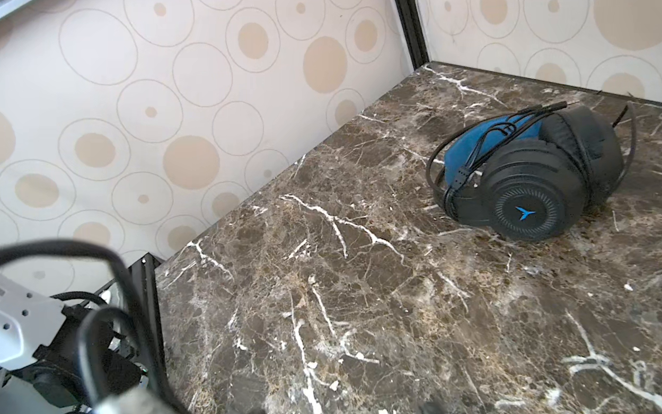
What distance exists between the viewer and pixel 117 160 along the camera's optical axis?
2.177 ft

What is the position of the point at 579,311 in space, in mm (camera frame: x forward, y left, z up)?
(319, -231, -91)

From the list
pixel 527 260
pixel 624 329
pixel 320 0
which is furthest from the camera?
pixel 320 0

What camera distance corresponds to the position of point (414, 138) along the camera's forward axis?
2.040ft

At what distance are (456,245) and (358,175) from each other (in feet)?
0.77

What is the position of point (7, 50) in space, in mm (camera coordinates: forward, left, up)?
(546, 471, 214)

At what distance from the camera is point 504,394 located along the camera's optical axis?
302mm

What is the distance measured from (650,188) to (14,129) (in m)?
0.87

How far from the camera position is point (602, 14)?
1.570 ft

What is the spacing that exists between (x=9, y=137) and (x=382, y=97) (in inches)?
25.91

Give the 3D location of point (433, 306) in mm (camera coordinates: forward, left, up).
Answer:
(388, -114, -104)

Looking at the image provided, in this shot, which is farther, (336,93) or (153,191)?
(336,93)

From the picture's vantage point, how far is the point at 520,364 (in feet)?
1.02

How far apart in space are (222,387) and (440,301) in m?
0.28

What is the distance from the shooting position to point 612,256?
34.0cm

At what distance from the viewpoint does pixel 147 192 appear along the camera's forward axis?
706 millimetres

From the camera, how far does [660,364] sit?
10.55 inches

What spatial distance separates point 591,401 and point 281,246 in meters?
0.42

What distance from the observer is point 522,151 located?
13.67 inches

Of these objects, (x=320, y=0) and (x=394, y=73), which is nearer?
(x=320, y=0)

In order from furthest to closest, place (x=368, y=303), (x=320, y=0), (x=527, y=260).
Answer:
(x=320, y=0), (x=368, y=303), (x=527, y=260)

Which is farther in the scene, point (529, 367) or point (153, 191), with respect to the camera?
point (153, 191)

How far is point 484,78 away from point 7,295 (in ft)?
2.43
